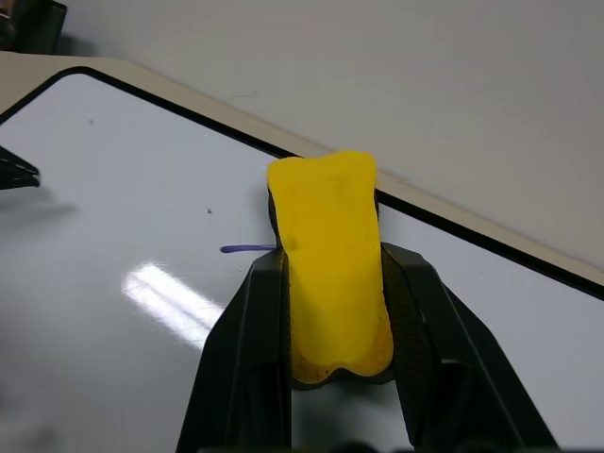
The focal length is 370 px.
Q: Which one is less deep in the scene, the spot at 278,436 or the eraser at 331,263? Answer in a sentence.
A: The nearer one is the spot at 278,436.
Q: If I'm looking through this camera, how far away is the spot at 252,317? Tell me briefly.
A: 2.7 inches or so.
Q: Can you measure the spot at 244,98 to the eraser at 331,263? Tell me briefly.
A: Straight line: 4.4 inches.
